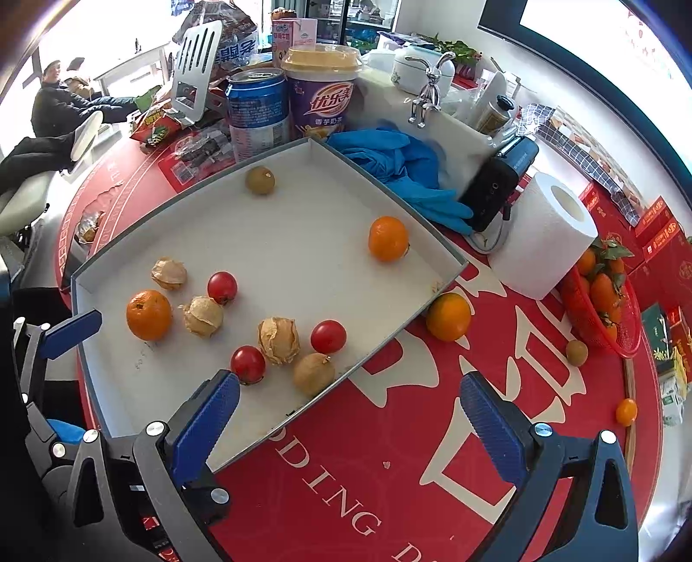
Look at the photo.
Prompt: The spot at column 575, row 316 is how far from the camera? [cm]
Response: about 20.5cm

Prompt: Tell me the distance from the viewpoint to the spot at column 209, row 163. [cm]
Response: about 25.5cm

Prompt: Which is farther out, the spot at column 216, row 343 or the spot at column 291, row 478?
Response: the spot at column 216, row 343

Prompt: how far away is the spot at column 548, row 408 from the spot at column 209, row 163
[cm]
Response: about 43.9cm

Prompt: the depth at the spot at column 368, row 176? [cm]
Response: about 22.6cm

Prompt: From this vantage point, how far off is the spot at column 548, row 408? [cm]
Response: about 17.7cm

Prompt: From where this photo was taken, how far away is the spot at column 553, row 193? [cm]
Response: about 17.1cm

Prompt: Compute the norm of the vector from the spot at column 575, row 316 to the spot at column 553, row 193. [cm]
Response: about 13.1cm

